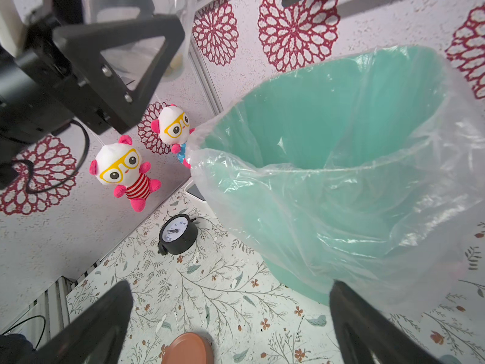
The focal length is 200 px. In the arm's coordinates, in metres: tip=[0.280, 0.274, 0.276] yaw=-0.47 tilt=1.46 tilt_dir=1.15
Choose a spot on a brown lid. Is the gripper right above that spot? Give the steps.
Brown lid: pixel (190, 349)
Going straight down, the gripper lands: below the image
Gap right in the image ≈ -0.174 m
Gap up in the image ≈ 0.072 m
Image right, in the arm's axes = (cos(yaw), sin(yaw)) = (cos(-0.47), sin(-0.47)) = (0.892, -0.453)
Image up, in the arm's axes = (-sin(yaw), cos(yaw)) = (0.453, 0.892)
Move = gap right × image right + gap up × image up = -0.174 × (0.892, -0.453) + 0.072 × (0.453, 0.892) = (-0.123, 0.143) m
Target = tip + move = (0.280, 0.274) + (-0.123, 0.143) = (0.157, 0.417) m
Length of the move = √((-0.123)² + 0.143²) = 0.189 m
Lined up (within 0.02 m)? 0.189 ≥ 0.02, so no
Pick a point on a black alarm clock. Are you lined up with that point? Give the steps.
Black alarm clock: pixel (178, 234)
Going straight down, the gripper lands: below the image
Gap right in the image ≈ -0.237 m
Gap up in the image ≈ 0.288 m
Image right, in the arm's axes = (cos(yaw), sin(yaw)) = (cos(-0.47), sin(-0.47)) = (0.892, -0.453)
Image up, in the arm's axes = (-sin(yaw), cos(yaw)) = (0.453, 0.892)
Move = gap right × image right + gap up × image up = -0.237 × (0.892, -0.453) + 0.288 × (0.453, 0.892) = (-0.081, 0.364) m
Target = tip + move = (0.280, 0.274) + (-0.081, 0.364) = (0.199, 0.638) m
Length of the move = √((-0.081)² + 0.364²) = 0.373 m
Lined up (within 0.02 m)? 0.373 ≥ 0.02, so no
